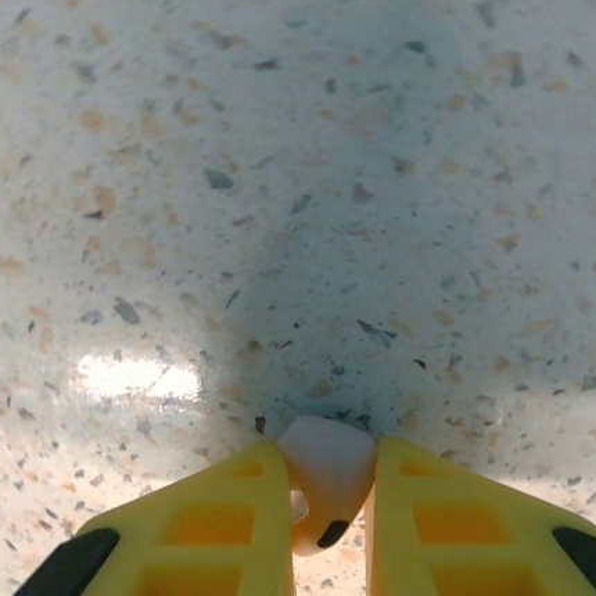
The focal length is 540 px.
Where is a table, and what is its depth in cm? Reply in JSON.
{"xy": [294, 139], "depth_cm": 7.8}
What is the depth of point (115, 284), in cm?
8.6
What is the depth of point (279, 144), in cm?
7.9
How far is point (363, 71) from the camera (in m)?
0.075
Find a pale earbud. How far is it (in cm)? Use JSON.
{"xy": [327, 469], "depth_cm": 8.6}
